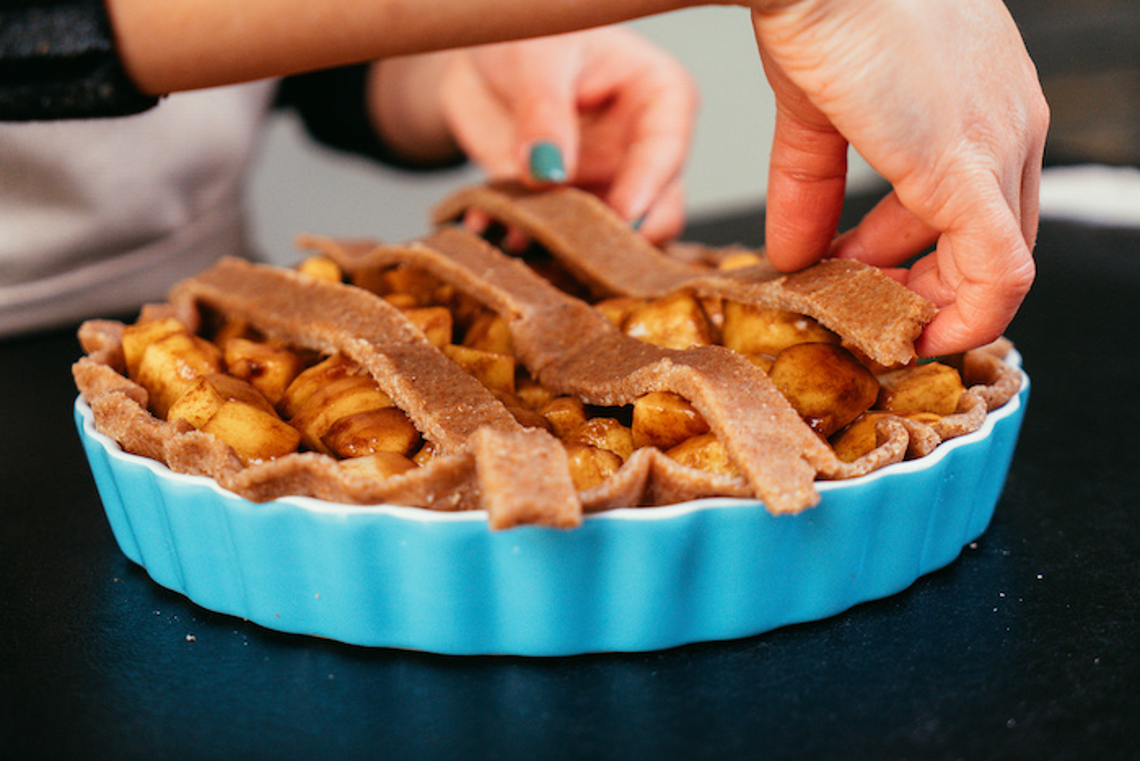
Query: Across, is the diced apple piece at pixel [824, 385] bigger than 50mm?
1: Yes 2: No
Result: 2: No
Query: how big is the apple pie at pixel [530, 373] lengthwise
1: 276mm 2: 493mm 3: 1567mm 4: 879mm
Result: 1: 276mm
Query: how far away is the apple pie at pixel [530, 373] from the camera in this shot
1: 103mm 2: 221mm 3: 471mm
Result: 3: 471mm
